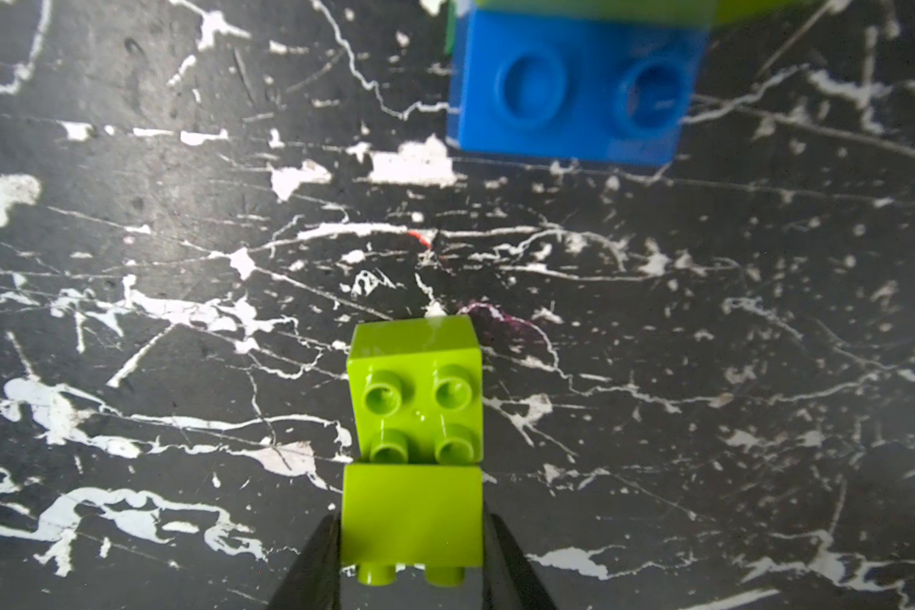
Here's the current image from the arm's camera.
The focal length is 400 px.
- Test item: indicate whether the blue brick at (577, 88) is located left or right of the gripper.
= right
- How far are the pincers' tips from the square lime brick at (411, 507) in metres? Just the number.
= 0.016
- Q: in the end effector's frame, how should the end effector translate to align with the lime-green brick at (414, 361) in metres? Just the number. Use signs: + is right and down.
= (+0.000, -0.039)
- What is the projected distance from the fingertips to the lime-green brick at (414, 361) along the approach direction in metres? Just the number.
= 0.011
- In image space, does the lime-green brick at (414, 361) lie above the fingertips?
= yes
